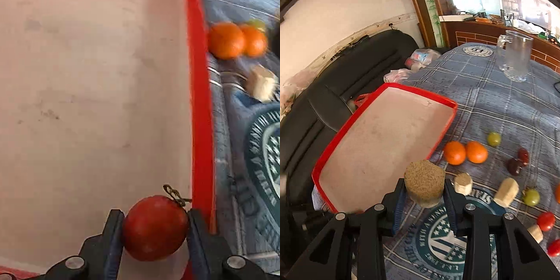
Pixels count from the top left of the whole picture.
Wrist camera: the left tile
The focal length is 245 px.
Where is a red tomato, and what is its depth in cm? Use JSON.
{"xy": [155, 227], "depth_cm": 10.1}
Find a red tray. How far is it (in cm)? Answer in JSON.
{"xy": [202, 116], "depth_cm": 15.4}
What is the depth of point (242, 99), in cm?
19.5
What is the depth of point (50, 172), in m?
0.129
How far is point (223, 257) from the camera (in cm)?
8.2
